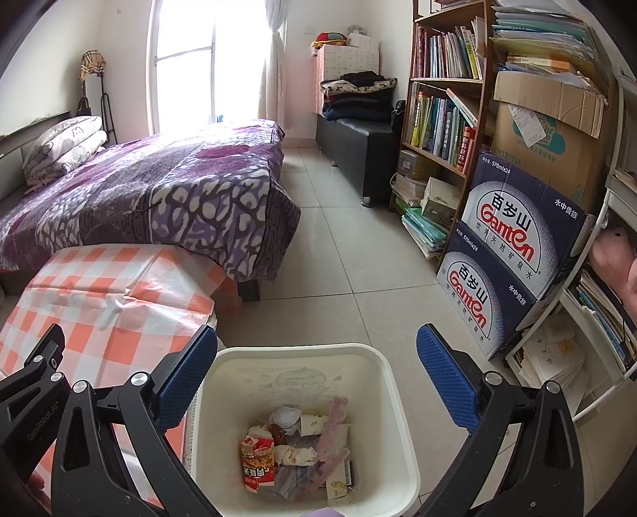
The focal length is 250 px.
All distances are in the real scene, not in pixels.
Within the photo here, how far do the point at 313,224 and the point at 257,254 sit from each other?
56.0cm

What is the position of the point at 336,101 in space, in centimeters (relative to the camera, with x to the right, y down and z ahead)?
(12.7, -108.9, 146.0)

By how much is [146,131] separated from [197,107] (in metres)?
0.630

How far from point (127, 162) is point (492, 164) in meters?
1.305

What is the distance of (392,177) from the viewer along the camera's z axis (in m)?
1.096

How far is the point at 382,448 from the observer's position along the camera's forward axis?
243mm

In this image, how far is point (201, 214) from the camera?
0.479m

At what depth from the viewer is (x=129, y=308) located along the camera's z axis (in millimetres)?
295

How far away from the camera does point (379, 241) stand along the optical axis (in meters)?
0.987

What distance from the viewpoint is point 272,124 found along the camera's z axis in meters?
1.368

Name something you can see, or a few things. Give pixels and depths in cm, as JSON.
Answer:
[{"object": "bin", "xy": [398, 402], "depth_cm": 23.1}]

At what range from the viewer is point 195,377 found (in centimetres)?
7.7

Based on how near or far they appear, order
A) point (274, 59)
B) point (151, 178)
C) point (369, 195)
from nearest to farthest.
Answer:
1. point (151, 178)
2. point (369, 195)
3. point (274, 59)

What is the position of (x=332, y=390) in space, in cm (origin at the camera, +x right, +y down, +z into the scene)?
(2.2, 21.1, 35.3)

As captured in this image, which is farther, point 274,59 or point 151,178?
point 274,59

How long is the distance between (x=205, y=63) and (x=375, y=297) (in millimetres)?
2664

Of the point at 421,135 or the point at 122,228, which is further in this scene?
the point at 421,135

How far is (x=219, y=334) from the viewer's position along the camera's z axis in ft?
1.936
